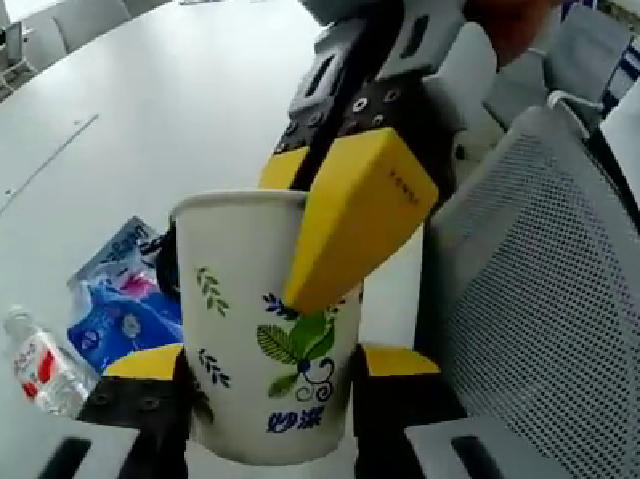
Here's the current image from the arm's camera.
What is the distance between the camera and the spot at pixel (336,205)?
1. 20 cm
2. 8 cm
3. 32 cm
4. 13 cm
2

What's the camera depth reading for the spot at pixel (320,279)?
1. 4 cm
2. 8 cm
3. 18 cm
2

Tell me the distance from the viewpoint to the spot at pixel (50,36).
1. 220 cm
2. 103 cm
1

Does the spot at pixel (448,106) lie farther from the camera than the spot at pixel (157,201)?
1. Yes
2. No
2

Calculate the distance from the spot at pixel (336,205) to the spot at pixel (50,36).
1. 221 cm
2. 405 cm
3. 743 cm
2

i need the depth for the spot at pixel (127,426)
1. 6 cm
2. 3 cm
1

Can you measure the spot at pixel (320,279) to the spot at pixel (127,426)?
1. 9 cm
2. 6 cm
2

